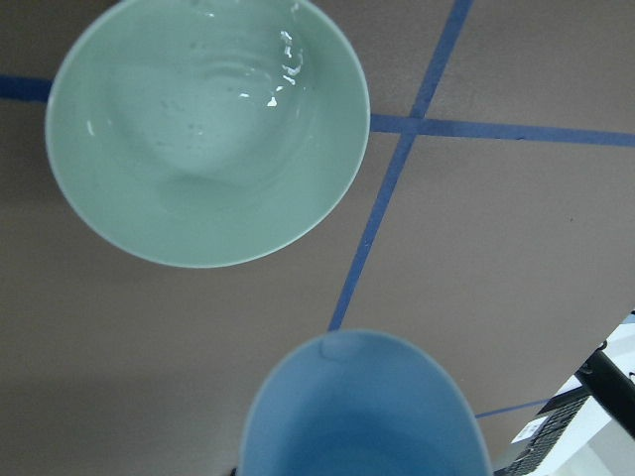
What depth does the camera see the spot at [354, 214] at (inches)?
11.1 inches
What's the camera's distance to the spot at [142, 42] (inches)?
6.9 inches
Does the spot at [154, 421] appear deeper in the image than the spot at [94, 225]? True or false?
True
depth of the spot at [597, 374] relative to the spot at [252, 334], how much more
I need it in inches.
15.7 inches
